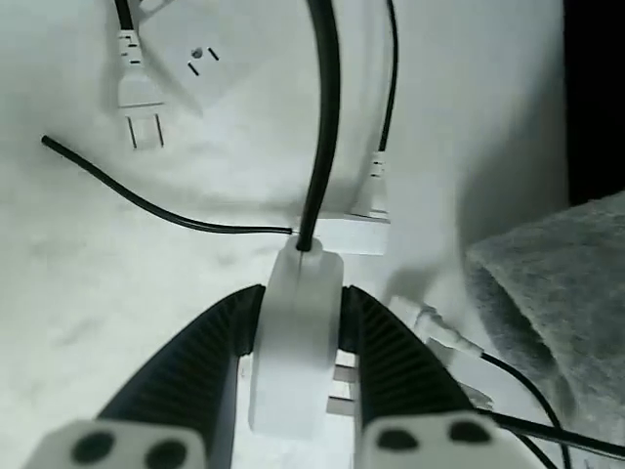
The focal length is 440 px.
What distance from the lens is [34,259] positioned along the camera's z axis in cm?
22.1

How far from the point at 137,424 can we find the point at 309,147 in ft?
0.661

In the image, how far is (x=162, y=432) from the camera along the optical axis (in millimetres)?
74

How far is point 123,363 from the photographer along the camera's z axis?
0.244 m

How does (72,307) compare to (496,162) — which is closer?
(72,307)

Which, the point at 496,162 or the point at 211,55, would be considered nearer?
the point at 211,55

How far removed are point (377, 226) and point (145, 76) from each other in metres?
0.136

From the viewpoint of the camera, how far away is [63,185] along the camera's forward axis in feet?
0.722

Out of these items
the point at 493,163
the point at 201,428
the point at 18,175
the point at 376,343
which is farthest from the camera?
the point at 493,163

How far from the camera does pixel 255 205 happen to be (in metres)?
0.256

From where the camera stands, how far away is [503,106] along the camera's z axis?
12.00 inches

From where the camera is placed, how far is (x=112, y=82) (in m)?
0.216

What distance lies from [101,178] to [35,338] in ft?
0.294

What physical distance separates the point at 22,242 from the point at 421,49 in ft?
0.803

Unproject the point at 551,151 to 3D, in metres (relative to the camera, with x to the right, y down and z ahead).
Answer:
(0.178, -0.055, 0.324)

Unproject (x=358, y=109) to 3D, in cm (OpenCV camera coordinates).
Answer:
(3.1, -7.0, 26.3)

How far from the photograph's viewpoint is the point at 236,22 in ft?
0.752

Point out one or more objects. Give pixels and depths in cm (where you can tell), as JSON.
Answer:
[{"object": "white socket block", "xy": [343, 234], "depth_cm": 23.1}, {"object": "grey cloth", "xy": [557, 294]}, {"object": "small plug", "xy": [376, 187]}, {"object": "white corded connector", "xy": [293, 371], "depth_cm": 12.1}, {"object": "table", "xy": [78, 255], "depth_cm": 22.8}, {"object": "loose two-prong plug", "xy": [138, 96], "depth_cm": 21.0}]
